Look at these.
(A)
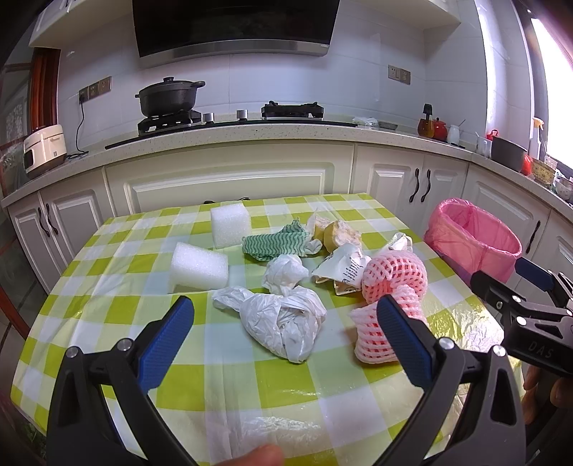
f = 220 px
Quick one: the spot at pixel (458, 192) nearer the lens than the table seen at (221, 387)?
No
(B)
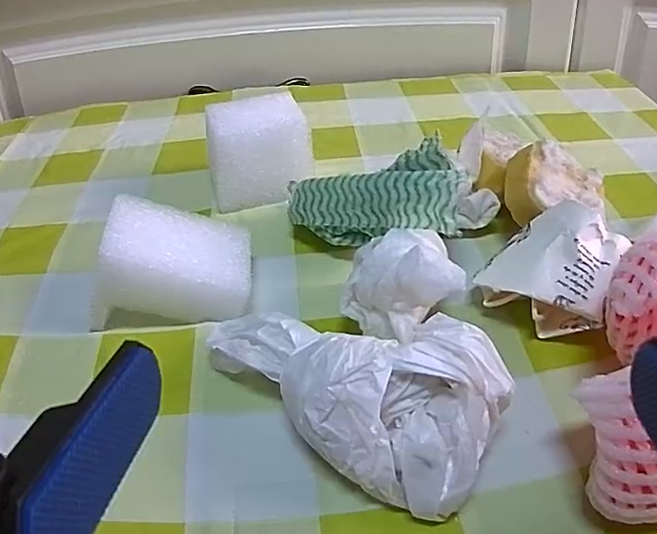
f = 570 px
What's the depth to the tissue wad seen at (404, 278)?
255 mm
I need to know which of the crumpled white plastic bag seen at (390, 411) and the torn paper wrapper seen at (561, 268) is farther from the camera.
The torn paper wrapper
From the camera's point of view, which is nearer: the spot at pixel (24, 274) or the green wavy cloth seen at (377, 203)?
The green wavy cloth seen at (377, 203)
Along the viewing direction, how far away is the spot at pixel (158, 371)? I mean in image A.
67 mm
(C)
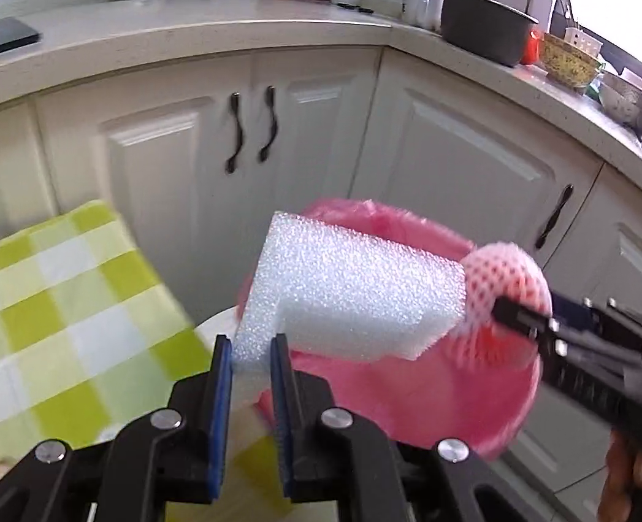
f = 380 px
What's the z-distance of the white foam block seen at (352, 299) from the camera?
137 mm
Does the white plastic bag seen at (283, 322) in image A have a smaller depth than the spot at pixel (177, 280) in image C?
Yes
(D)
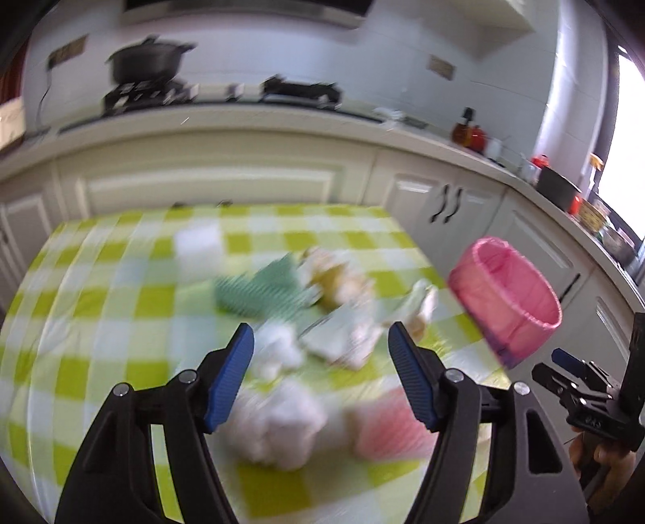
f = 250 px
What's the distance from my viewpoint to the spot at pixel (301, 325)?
290 mm
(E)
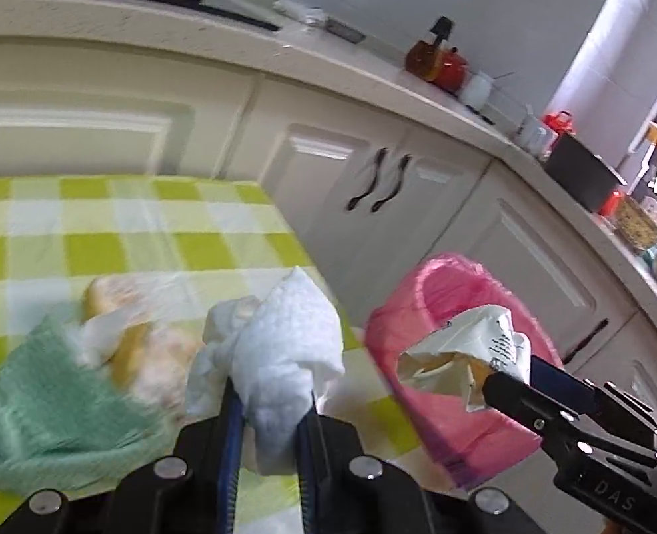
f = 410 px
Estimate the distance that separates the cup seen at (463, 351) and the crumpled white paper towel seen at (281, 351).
116 mm
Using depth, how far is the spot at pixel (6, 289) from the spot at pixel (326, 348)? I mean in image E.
280 mm
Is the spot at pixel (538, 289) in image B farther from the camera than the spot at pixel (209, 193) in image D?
No
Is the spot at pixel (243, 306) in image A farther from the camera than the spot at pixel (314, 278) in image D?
No
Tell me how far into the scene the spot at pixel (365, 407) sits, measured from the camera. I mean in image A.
159 mm
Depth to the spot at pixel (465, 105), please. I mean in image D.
988 mm
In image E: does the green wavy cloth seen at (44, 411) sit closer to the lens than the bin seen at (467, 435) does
Yes
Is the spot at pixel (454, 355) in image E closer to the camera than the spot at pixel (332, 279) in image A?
Yes
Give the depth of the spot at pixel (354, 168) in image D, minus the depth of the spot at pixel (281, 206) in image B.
124 mm
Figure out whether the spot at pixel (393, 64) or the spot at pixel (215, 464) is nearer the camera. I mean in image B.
The spot at pixel (215, 464)
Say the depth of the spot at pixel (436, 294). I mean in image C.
146 mm
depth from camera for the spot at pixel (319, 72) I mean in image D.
776 mm
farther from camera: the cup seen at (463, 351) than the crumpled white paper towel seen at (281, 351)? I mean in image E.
Yes
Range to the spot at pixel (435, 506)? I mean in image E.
75 mm
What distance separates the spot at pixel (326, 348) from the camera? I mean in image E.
123 mm
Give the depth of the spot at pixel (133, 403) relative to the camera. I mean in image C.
241 mm
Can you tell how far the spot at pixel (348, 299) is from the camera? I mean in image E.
971 mm
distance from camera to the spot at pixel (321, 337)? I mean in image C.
142 mm
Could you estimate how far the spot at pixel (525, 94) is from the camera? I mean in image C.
472 mm
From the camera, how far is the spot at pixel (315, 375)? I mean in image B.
209 mm
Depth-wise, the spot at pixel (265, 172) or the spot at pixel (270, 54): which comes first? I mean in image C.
The spot at pixel (270, 54)
